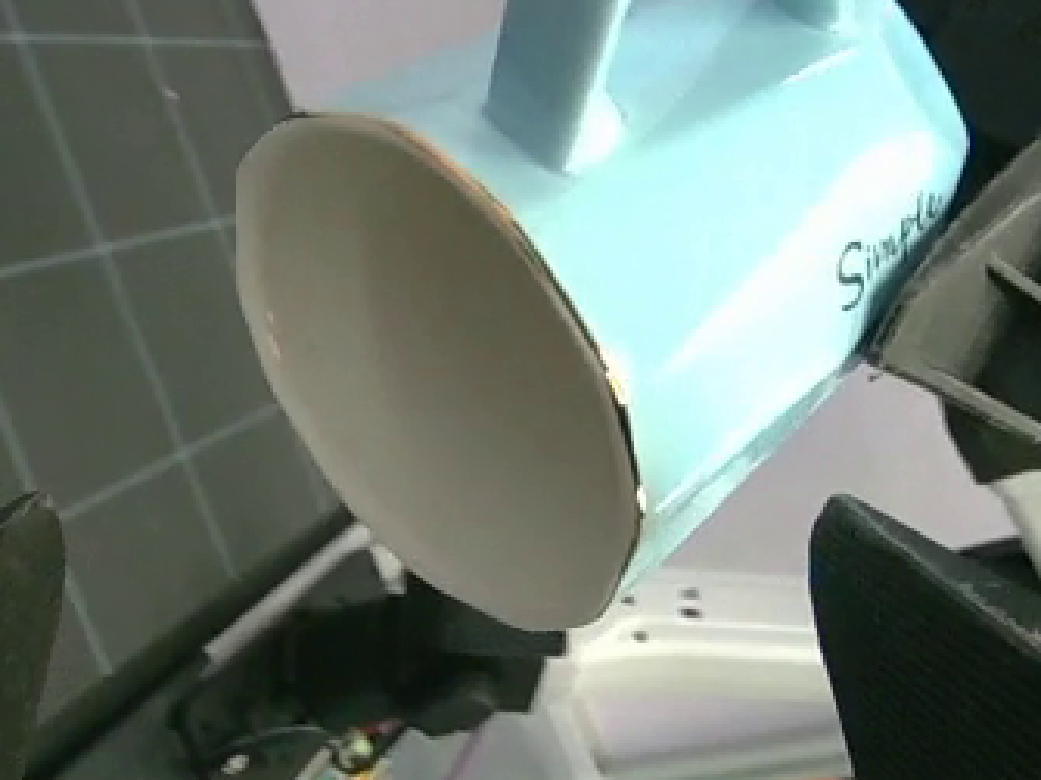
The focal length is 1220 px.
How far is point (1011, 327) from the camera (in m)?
0.22
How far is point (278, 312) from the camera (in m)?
0.19
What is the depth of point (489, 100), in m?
0.15
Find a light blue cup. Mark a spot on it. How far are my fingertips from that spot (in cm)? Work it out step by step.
Where the fingertips would meet: at (435, 535), depth ≈ 14.9 cm
Light blue cup: at (567, 262), depth ≈ 14.5 cm
Forward = object depth - fingertip depth = 14.5 - 14.9 = -0.4 cm
Right of the fingertips ≈ 1.6 cm
Down from the fingertips ≈ -3.3 cm
Distance = sqrt(forward^2 + right^2 + down^2) = sqrt((-0.4)^2 + 1.6^2 + (-3.3)^2) = 3.7 cm
